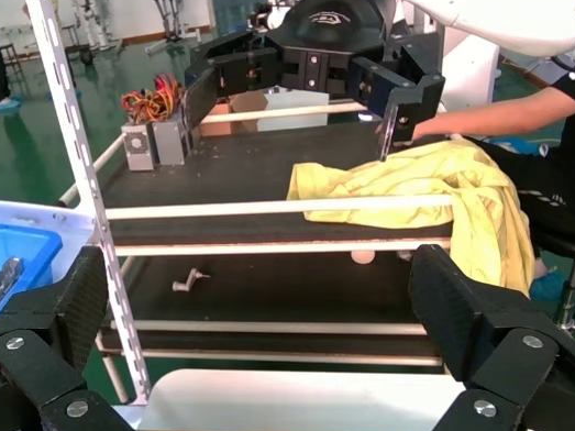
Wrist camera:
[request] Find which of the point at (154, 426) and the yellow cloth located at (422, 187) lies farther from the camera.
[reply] yellow cloth located at (422, 187)
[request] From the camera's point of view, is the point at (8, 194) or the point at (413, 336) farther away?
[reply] point at (8, 194)
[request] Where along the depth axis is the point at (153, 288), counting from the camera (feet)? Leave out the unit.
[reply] 5.0
